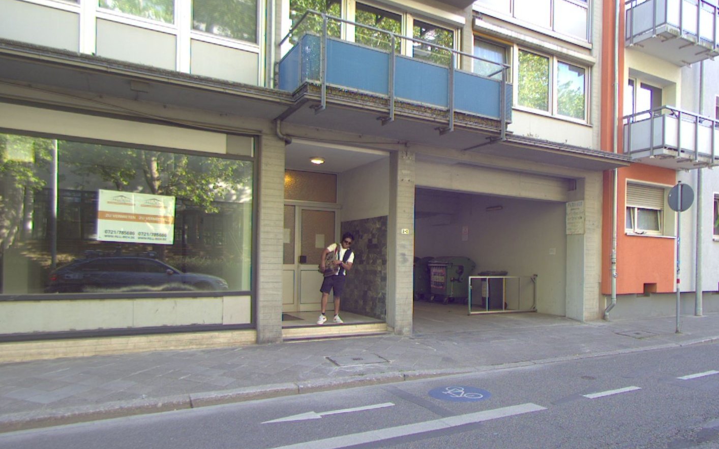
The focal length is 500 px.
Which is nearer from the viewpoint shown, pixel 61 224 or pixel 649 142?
pixel 649 142

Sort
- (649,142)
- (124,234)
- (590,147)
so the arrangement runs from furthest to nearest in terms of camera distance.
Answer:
(649,142), (590,147), (124,234)

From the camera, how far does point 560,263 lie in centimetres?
1250

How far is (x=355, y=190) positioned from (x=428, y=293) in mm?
6135

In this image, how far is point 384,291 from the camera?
956cm

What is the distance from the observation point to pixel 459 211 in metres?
16.3

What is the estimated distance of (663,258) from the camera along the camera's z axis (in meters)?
13.0

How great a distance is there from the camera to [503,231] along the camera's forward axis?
14398 millimetres

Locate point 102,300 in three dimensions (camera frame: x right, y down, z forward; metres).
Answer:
(-3.65, 1.06, 7.37)

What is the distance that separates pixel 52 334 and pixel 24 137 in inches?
104

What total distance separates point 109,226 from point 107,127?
1.36m

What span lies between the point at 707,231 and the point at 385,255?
10563mm

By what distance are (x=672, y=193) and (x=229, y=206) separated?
30.8 ft

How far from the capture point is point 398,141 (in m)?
9.58

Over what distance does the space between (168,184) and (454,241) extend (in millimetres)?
8959

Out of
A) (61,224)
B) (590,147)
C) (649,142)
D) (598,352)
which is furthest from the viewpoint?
(61,224)

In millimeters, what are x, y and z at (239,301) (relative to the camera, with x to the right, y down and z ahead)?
(-1928, 1211, 8209)

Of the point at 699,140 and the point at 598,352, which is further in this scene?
the point at 699,140

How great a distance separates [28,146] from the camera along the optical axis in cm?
744

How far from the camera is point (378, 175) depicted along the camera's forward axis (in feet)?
32.6

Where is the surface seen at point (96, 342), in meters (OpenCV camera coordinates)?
(-3.71, 1.61, 7.29)

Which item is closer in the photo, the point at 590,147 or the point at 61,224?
the point at 590,147

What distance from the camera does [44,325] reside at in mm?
7034
